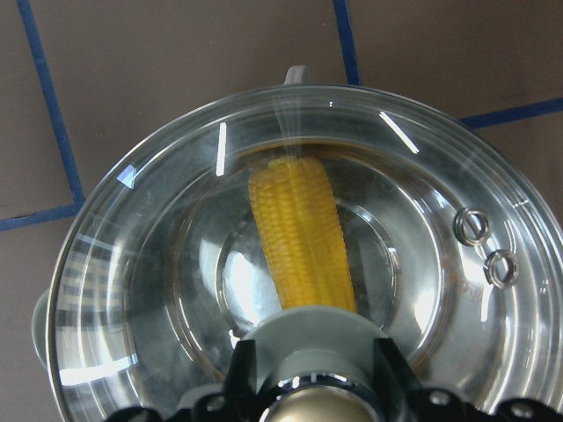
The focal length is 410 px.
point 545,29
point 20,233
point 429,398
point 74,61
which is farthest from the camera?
point 20,233

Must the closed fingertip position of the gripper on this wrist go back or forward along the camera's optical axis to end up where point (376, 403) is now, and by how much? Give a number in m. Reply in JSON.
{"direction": "back", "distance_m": 0.027}

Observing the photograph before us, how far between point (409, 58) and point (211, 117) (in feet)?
0.605

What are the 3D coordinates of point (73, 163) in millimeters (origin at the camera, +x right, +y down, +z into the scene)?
(-175, -37, 333)

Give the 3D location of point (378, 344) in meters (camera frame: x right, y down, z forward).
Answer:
(0.033, 0.050, 0.148)

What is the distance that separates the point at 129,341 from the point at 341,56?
0.244 m

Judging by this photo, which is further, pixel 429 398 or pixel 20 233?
pixel 20 233

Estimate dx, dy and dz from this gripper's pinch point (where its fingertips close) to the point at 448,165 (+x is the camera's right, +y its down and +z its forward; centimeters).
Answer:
(6.7, -8.1, 3.6)

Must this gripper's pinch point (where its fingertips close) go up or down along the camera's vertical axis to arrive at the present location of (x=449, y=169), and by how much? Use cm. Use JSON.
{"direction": "up", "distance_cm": 7.9}

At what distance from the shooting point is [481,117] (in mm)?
310

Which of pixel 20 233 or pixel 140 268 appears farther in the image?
pixel 20 233

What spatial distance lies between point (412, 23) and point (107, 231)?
25.7 centimetres

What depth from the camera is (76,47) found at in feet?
1.045

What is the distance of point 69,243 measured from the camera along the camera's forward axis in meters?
0.184

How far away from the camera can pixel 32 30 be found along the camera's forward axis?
0.318m

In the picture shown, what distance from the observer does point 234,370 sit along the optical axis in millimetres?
130

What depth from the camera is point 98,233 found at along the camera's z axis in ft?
0.639

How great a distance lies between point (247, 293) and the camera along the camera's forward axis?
0.300 meters

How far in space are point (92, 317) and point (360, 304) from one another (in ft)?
0.585

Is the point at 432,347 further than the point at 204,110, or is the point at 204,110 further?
the point at 432,347

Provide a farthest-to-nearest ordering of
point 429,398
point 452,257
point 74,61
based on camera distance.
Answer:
point 74,61
point 452,257
point 429,398

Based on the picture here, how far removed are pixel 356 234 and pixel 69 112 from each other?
24.8cm

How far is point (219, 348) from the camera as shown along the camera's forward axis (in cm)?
29.0

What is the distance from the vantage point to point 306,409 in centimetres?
12.6

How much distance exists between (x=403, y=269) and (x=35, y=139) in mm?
309

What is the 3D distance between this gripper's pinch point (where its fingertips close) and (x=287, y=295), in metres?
0.094

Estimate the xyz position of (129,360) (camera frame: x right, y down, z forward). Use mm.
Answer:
(-87, 84, 224)
